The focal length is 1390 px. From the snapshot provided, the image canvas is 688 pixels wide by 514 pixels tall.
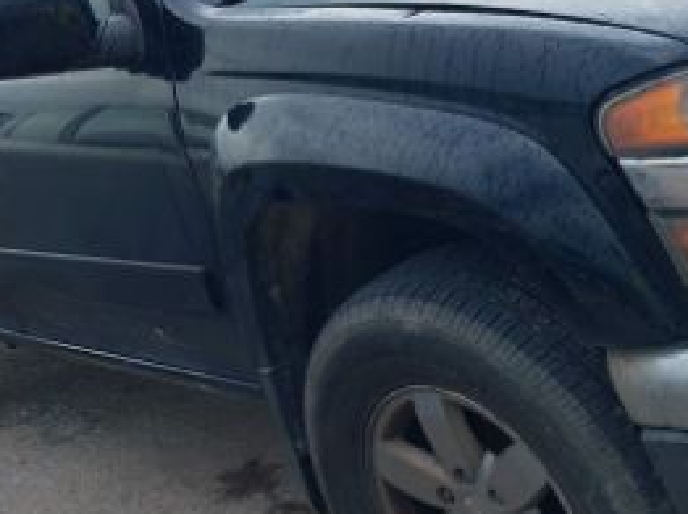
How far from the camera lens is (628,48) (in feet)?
6.42

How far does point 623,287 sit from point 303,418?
1.00 metres

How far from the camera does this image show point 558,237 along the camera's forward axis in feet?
6.66

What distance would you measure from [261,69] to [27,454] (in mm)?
2484

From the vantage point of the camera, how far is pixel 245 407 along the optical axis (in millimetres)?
4564

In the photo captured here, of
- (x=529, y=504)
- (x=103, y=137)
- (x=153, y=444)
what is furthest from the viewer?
(x=153, y=444)

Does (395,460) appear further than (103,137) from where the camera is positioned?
No

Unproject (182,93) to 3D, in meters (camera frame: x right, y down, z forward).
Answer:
(-0.32, -0.33, 2.80)

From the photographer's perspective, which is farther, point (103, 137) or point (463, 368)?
point (103, 137)

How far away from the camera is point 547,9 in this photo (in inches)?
84.3

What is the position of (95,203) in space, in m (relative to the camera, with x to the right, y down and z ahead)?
(-0.55, -0.12, 3.22)

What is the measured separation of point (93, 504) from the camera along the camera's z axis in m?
4.15

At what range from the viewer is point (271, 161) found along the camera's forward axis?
2.50 metres

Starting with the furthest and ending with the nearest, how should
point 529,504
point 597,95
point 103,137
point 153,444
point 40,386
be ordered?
point 40,386, point 153,444, point 103,137, point 529,504, point 597,95

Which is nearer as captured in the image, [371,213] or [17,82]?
[371,213]

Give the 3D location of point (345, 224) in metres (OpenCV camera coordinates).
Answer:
(0.00, -0.06, 2.67)

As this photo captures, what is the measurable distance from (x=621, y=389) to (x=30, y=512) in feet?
8.50

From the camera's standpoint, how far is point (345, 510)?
274cm

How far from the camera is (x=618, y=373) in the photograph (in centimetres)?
205

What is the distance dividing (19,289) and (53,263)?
290mm

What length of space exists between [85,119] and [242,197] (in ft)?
2.08

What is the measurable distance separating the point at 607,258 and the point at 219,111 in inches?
38.3

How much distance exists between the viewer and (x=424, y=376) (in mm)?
2392
